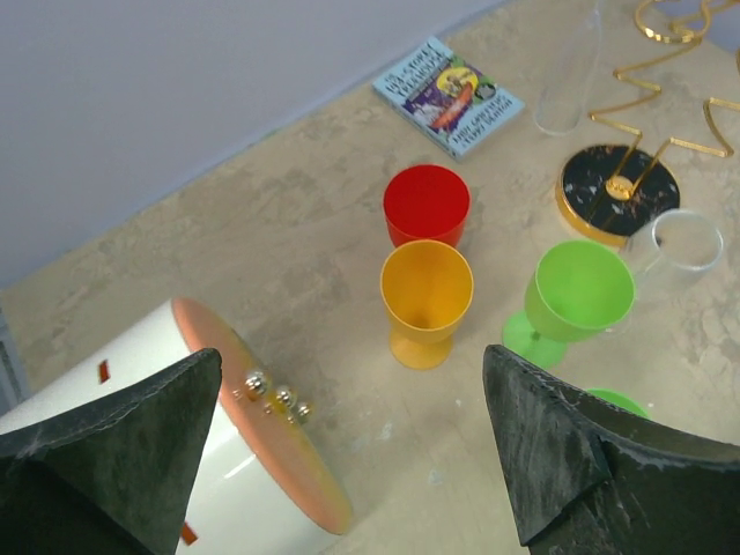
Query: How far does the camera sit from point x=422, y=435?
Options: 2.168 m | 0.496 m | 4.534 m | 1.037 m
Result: 0.496 m
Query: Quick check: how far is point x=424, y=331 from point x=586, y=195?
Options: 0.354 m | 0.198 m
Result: 0.354 m
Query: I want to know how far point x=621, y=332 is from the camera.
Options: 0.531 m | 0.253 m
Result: 0.531 m
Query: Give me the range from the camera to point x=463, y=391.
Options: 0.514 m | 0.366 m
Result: 0.514 m
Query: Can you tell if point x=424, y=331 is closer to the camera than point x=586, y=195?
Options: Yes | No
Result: Yes
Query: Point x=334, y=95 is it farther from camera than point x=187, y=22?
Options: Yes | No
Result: Yes
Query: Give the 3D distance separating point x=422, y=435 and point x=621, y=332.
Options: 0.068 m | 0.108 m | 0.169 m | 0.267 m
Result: 0.267 m
